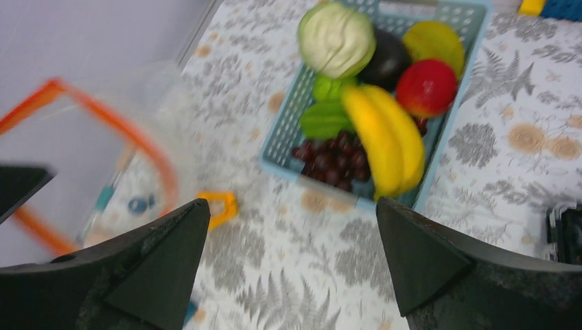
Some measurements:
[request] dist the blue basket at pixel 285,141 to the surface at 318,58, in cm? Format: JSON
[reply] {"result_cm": 13.0}
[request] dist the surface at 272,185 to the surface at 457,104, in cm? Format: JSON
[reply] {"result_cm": 27.7}
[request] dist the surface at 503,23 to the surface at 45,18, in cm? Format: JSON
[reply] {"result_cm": 69.8}
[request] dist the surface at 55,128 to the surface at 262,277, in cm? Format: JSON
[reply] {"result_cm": 46.1}
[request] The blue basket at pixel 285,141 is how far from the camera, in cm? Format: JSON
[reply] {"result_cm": 43.3}
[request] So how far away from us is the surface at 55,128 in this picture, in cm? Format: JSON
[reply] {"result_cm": 53.2}
